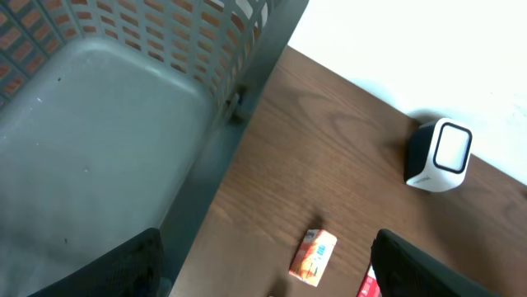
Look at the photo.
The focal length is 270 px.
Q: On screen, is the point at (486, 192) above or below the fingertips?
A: Above
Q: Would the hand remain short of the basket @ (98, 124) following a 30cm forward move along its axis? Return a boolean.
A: False
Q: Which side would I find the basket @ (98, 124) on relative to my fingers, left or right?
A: left
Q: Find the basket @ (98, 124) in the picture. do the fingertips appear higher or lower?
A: Lower
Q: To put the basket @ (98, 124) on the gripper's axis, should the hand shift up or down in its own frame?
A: Down
